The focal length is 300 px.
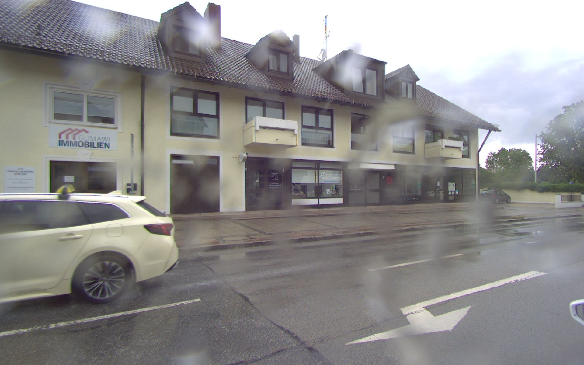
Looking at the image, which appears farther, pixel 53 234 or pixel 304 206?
pixel 304 206

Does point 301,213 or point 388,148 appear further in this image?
point 388,148

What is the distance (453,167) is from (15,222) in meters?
25.9

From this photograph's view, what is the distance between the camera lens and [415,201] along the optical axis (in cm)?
2043

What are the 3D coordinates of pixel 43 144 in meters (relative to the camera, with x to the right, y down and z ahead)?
(-9.31, -1.45, 11.13)

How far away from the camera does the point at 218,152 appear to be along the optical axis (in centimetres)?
1431

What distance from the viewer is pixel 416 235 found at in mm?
9287

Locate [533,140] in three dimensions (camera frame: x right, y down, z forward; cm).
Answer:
(2606, -467, 3260)

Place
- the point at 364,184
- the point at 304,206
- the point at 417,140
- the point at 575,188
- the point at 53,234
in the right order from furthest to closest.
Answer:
1. the point at 575,188
2. the point at 417,140
3. the point at 364,184
4. the point at 304,206
5. the point at 53,234

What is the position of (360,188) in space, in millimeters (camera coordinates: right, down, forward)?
(4109, 246, 18580)

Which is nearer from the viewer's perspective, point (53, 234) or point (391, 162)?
point (53, 234)

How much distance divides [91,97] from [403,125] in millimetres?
18267

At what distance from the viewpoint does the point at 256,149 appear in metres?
15.3

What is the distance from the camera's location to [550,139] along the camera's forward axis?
115 feet

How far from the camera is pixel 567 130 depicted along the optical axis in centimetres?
3372

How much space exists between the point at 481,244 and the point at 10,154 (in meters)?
15.5

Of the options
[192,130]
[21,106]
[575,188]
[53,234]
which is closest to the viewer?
[53,234]

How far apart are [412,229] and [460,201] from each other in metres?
13.1

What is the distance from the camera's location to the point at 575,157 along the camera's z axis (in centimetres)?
3360

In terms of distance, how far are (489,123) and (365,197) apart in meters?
12.8

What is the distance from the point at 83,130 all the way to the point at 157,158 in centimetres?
280

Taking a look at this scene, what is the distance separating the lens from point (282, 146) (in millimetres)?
15989

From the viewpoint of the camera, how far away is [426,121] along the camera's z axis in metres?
21.7
